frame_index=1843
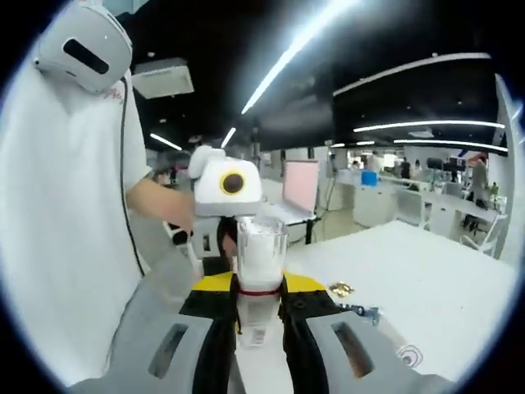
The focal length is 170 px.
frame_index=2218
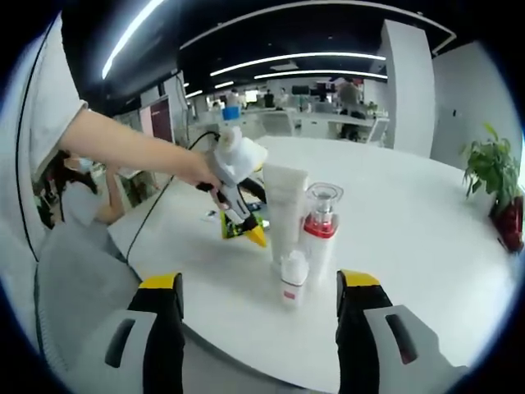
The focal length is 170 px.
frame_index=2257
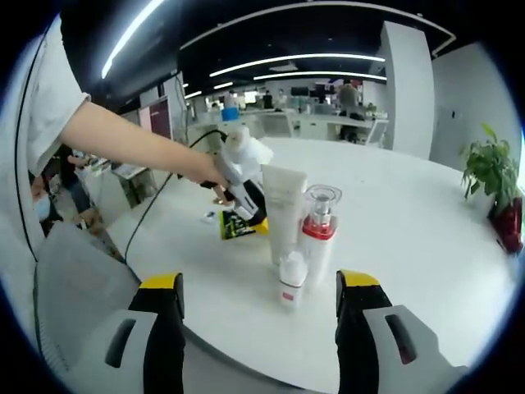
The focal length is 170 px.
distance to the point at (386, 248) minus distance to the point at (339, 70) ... -3.25 metres.
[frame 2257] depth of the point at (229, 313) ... 0.22 metres.
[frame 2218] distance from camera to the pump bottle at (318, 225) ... 0.18 metres.
